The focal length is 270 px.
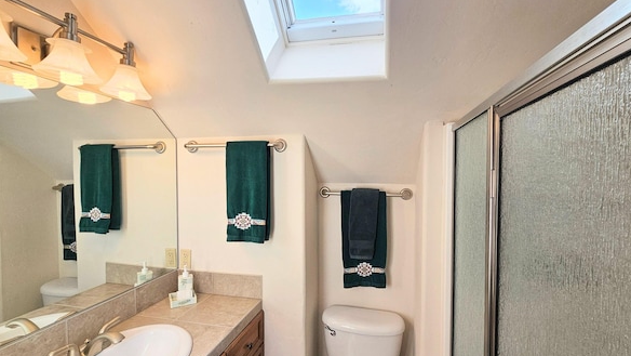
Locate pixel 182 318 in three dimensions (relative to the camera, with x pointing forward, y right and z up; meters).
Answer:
(1.34, -0.66, -0.70)

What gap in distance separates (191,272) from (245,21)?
143cm

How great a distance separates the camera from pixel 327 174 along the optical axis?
1.76 m

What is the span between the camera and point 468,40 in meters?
0.96

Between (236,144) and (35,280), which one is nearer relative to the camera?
(35,280)

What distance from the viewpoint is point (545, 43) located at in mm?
929

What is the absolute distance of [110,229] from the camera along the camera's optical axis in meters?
1.41

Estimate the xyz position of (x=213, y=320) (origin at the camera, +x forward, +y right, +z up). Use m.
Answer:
(1.32, -0.50, -0.70)

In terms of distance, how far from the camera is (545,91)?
53 cm

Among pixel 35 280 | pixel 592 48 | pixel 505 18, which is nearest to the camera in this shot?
pixel 592 48

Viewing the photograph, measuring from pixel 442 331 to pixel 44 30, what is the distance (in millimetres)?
2135

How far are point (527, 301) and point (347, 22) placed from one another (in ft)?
4.12

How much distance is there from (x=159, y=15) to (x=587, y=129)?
4.43ft

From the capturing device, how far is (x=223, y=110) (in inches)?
56.5

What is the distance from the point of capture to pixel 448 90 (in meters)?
1.15

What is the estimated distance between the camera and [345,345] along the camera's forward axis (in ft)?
5.14

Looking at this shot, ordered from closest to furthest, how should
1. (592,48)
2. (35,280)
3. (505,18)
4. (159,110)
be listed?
(592,48)
(505,18)
(35,280)
(159,110)

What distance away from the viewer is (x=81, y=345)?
43.3 inches

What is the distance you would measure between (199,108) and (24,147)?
0.67 metres

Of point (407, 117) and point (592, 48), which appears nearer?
point (592, 48)

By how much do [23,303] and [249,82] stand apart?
1209mm

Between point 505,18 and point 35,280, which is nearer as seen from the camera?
point 505,18

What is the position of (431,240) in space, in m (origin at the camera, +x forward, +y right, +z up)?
(1.34, 0.60, -0.32)
